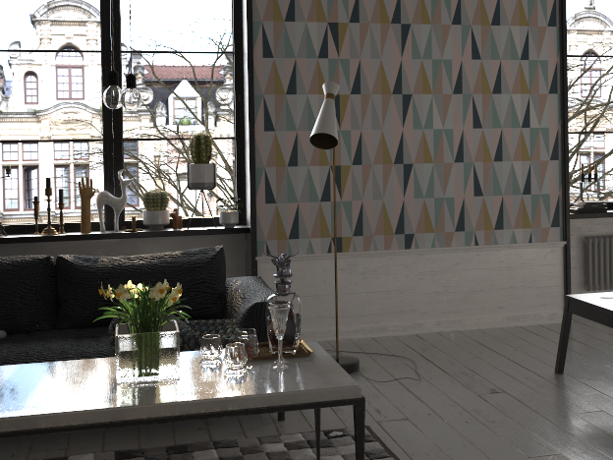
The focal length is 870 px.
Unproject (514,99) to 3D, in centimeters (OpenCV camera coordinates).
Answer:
(151, -94, 617)

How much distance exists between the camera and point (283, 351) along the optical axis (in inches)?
137

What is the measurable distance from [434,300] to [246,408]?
3.42 meters

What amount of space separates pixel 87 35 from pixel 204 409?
34.4 m

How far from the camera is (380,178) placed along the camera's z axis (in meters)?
6.02

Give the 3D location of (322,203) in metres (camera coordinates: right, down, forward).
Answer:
(0.11, -0.18, 5.96)

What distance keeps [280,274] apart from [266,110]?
8.34 feet

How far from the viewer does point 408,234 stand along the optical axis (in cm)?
610

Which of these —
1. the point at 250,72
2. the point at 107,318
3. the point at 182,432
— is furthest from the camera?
the point at 250,72

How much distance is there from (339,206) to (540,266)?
1585mm

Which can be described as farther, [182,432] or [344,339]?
[344,339]

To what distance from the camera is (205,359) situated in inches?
136

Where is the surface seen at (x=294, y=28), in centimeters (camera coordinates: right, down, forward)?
(-8, -136, 581)

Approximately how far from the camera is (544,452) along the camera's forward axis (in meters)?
3.76

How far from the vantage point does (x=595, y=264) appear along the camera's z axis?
661cm

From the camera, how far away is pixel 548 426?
13.5 ft

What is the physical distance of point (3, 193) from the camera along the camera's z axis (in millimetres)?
35089

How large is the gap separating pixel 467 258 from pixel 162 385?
3.52m

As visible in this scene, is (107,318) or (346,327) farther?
(346,327)

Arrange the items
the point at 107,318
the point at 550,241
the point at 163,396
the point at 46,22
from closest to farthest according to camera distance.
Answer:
the point at 163,396, the point at 107,318, the point at 550,241, the point at 46,22

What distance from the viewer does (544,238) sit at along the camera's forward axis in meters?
6.31

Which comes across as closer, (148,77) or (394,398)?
(394,398)

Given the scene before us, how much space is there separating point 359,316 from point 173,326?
289cm
